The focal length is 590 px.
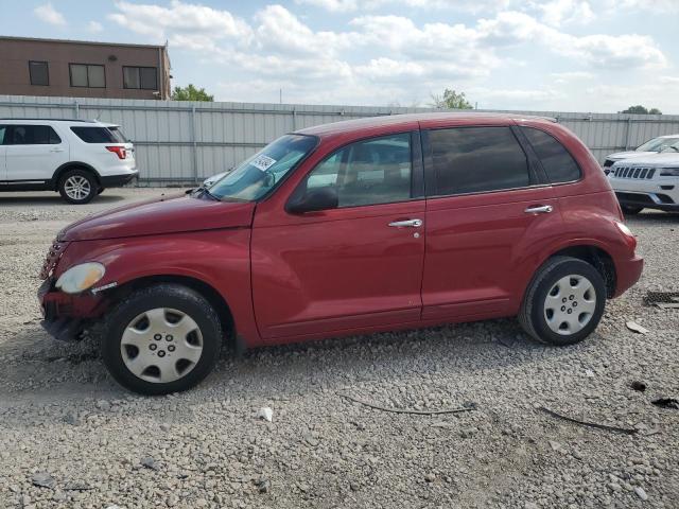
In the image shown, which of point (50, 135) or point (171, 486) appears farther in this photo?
point (50, 135)

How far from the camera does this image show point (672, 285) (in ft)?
20.2

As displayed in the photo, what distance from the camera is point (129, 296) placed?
361cm

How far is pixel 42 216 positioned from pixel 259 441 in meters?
9.47

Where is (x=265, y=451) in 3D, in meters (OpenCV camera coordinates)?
(-0.39, 1.05, 3.14)

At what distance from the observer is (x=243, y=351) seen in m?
3.94

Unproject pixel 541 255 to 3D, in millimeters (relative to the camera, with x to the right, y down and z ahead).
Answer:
(1474, 4, 4309)

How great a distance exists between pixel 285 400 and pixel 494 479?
4.52 ft

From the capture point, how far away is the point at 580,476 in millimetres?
2910

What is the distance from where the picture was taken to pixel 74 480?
2.87 metres

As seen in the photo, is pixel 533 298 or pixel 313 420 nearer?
pixel 313 420

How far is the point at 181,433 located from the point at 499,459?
5.68 ft

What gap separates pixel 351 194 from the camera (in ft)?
13.0

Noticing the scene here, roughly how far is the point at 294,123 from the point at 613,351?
1554cm

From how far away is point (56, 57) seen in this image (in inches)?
1355

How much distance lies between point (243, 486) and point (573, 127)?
20749mm

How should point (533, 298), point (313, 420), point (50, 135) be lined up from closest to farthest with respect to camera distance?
1. point (313, 420)
2. point (533, 298)
3. point (50, 135)

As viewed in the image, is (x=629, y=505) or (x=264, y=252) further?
(x=264, y=252)

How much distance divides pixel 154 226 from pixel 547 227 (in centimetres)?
275

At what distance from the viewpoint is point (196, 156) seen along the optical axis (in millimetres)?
18109

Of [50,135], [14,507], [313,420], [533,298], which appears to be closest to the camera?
[14,507]

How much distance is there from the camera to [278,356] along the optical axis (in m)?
4.36

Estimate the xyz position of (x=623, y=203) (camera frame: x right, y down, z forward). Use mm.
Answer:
(5350, -970, 11133)
